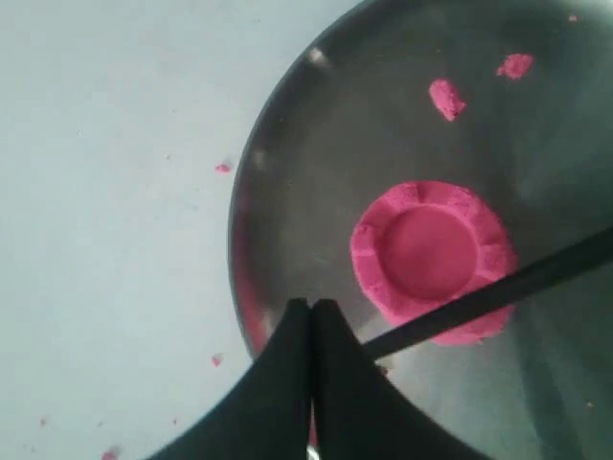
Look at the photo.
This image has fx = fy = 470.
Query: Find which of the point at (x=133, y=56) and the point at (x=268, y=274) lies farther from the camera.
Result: the point at (x=133, y=56)
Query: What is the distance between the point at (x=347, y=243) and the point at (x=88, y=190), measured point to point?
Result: 18.3 centimeters
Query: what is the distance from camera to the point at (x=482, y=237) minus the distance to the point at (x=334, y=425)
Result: 12.0 centimeters
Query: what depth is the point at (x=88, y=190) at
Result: 31.5 centimeters
